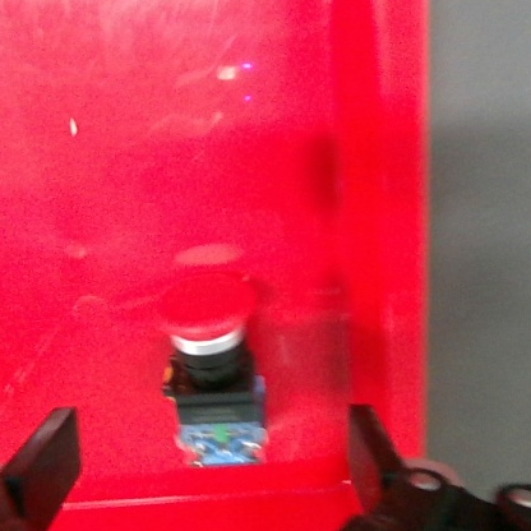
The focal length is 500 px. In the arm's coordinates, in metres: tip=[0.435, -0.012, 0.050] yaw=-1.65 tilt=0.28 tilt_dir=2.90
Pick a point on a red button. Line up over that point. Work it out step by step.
Red button: at (212, 312)
Where the gripper would land: (222, 391)
Gap right in the image ≈ -0.004 m
Gap up in the image ≈ 0.029 m
Image right, in the arm's axes = (cos(yaw), sin(yaw)) = (cos(-1.65), sin(-1.65)) = (-0.079, -0.997)
Image up, in the arm's axes = (-sin(yaw), cos(yaw)) = (0.997, -0.079)
Move = gap right × image right + gap up × image up = -0.004 × (-0.079, -0.997) + 0.029 × (0.997, -0.079) = (0.029, 0.002) m
New position = tip + move = (0.435, -0.012) + (0.029, 0.002) = (0.464, -0.010) m
Length of the move = √(0.029² + 0.002²) = 0.029 m
Lined up before the move (within 0.02 m)? 0.029 ≥ 0.02, so no
